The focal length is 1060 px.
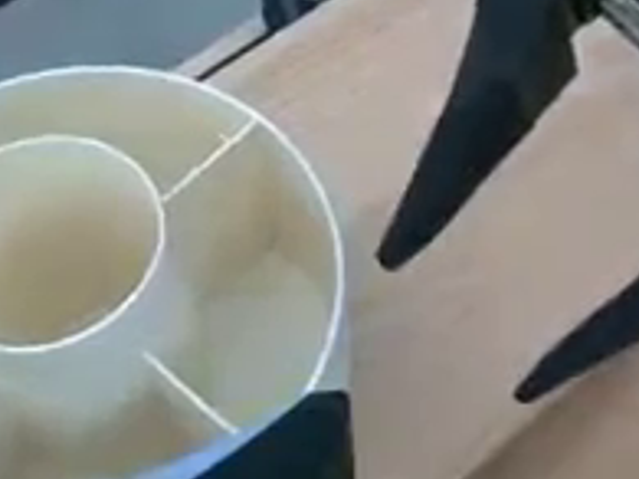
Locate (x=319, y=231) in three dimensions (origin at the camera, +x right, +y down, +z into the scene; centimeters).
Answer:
(0.1, -0.3, 34.3)

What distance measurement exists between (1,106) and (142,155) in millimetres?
45

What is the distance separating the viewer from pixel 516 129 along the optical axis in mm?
266

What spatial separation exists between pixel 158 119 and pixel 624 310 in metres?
0.17

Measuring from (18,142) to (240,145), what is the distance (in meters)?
0.07

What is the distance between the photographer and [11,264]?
0.34 metres

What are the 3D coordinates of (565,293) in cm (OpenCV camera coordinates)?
(9.8, 2.1, 41.2)

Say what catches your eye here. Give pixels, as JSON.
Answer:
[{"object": "round divided organiser", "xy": [57, 306]}]

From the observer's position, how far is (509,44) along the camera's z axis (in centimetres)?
25.6

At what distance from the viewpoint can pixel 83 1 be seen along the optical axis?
176.3 centimetres

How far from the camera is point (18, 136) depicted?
1.136 feet

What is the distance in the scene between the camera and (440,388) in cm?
39.4

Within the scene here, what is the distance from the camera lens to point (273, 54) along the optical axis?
0.49m

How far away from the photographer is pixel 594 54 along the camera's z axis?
47.7 centimetres

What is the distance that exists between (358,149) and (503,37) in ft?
0.67
